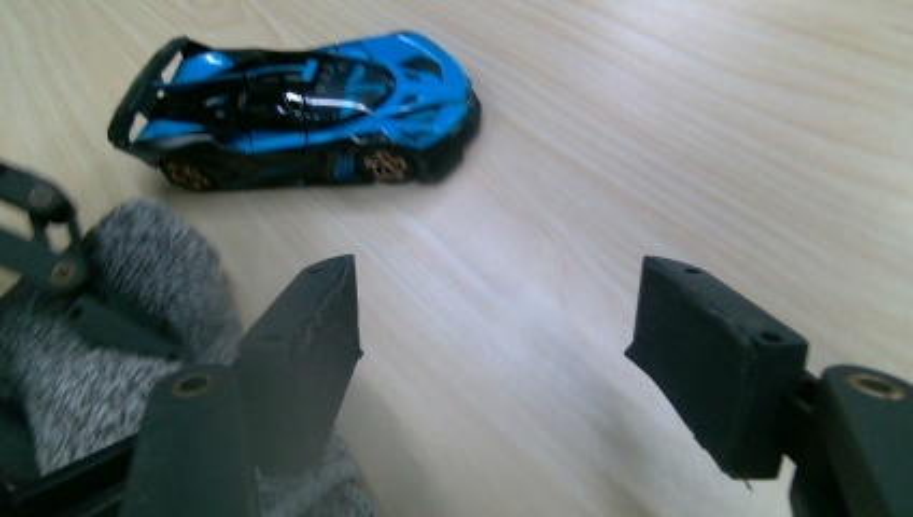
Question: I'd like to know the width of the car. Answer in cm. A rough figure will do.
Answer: around 5 centimeters

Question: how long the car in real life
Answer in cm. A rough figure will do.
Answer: around 15 centimeters

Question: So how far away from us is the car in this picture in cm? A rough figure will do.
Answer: around 18 centimeters

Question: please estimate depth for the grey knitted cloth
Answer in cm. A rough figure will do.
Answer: around 12 centimeters

